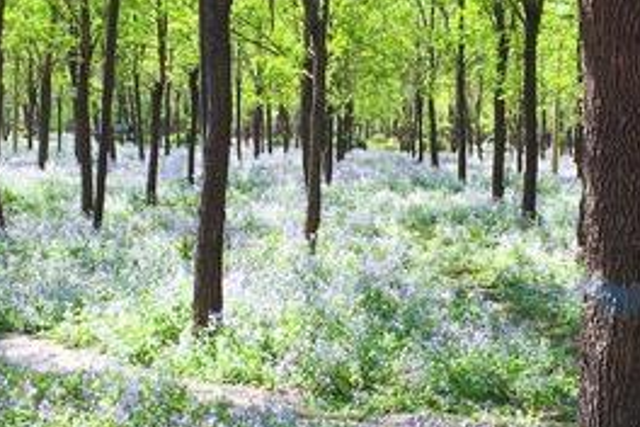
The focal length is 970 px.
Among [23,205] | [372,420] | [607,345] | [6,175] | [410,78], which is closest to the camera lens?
[607,345]

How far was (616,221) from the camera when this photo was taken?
200 inches

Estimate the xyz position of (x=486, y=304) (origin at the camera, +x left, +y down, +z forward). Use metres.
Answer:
(-2.59, 1.40, 15.93)

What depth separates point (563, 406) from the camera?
12.2 m

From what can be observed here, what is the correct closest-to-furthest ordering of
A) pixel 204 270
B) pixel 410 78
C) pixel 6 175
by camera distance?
pixel 204 270 → pixel 6 175 → pixel 410 78

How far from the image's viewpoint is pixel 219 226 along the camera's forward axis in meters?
12.9

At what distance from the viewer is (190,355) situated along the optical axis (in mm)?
12459

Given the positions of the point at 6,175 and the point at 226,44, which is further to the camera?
the point at 6,175

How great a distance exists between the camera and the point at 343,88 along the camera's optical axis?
140ft

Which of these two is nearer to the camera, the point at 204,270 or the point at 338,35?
the point at 204,270

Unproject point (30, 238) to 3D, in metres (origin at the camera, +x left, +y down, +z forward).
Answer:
(5.79, 0.52, 19.16)

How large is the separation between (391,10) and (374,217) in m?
21.9

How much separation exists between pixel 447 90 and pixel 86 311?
49384 mm

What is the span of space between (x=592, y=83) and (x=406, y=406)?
24.0 feet

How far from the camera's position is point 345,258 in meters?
17.6

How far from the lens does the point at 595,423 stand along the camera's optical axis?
528cm

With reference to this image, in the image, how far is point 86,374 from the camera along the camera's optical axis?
10375 mm

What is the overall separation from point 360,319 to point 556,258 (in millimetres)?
6902

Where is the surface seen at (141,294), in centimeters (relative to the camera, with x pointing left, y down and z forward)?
(275, 124, 1496)

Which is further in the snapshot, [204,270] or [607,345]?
[204,270]

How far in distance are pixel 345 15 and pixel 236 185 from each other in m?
6.35

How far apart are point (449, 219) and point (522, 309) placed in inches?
309

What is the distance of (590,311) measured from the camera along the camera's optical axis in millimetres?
5244
